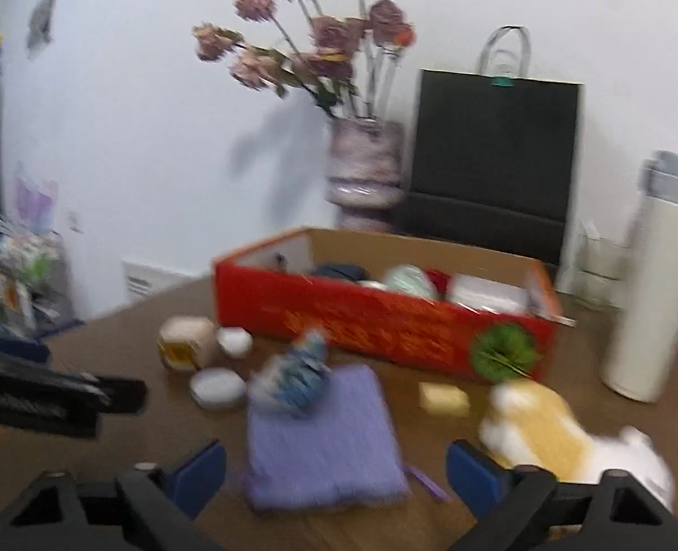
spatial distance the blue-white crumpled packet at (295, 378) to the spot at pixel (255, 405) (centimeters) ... 3.6
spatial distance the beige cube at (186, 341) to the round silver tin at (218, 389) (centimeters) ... 6.1
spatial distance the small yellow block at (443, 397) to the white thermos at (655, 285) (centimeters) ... 22.2
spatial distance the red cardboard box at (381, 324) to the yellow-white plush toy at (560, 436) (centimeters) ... 19.4
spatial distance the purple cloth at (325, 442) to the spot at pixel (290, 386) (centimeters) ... 5.6
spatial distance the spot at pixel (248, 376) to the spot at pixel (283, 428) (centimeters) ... 8.5
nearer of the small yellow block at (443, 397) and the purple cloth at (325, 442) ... purple cloth
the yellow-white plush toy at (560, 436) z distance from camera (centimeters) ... 18.4
